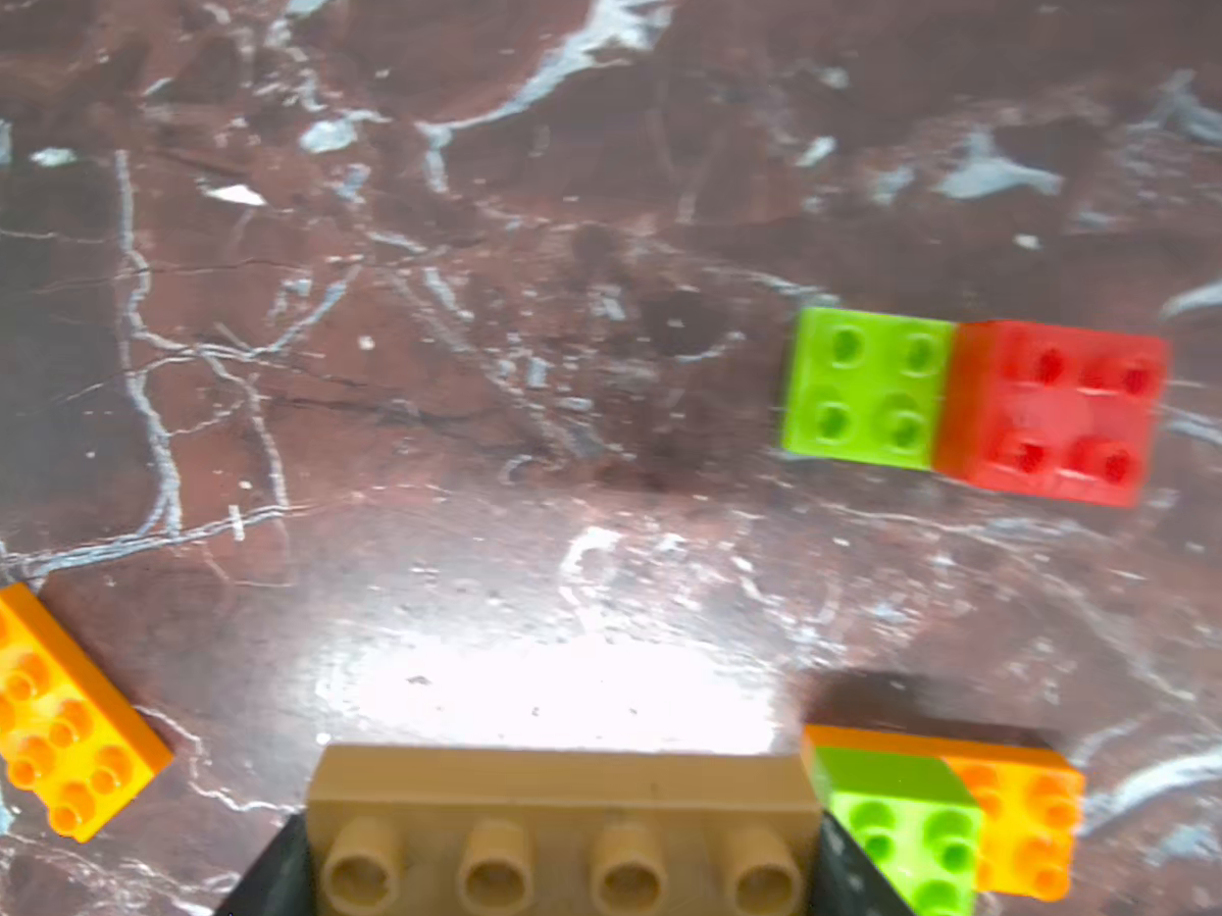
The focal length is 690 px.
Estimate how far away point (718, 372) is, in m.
0.170
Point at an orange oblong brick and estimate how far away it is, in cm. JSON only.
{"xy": [1023, 784], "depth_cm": 16.7}
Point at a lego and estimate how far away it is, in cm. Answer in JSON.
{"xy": [44, 708], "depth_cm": 18.7}
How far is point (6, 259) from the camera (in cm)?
18.2
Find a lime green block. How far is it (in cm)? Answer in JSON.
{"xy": [867, 376], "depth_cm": 15.6}
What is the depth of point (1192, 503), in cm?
16.4
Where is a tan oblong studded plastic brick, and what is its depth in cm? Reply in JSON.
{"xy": [602, 882], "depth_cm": 8.3}
